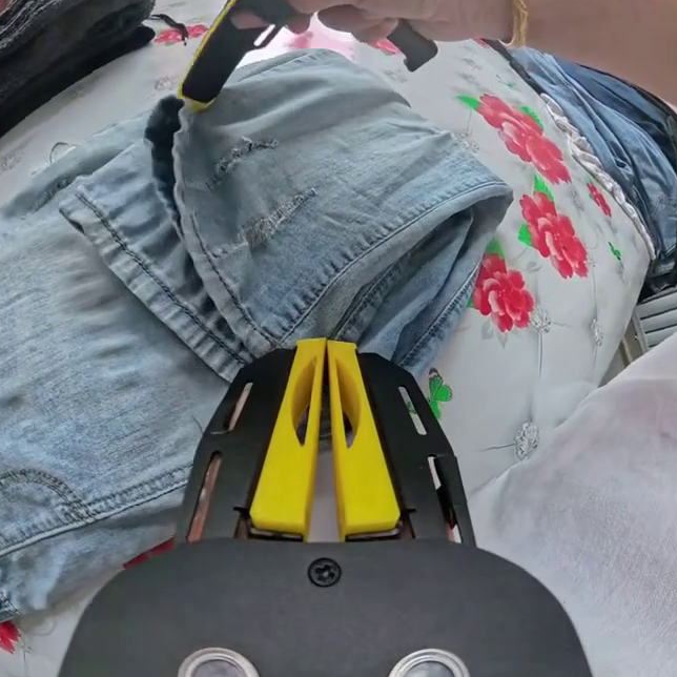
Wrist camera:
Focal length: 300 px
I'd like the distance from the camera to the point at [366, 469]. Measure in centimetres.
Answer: 7.2cm
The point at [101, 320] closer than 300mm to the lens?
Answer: Yes
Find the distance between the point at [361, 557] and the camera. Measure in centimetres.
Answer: 4.8cm
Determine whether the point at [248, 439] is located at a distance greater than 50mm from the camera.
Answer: Yes
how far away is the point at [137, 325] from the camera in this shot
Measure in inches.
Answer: 5.8in
